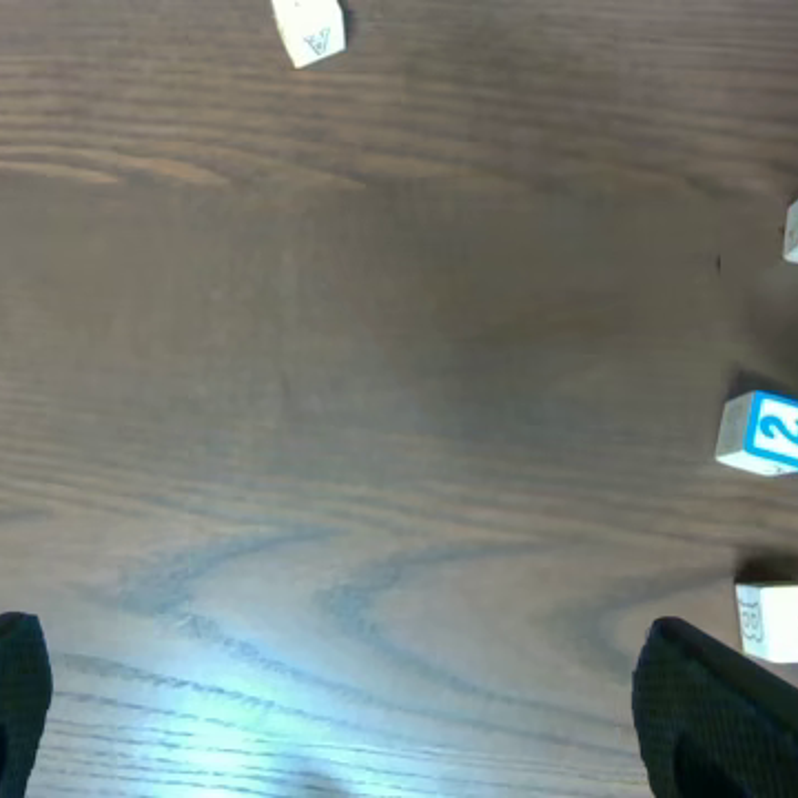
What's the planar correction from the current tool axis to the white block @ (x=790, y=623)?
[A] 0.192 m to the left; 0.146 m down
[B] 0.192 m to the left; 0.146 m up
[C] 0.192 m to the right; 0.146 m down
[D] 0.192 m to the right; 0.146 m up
C

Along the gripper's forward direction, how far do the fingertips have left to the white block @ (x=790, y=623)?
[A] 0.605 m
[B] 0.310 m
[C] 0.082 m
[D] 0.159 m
D

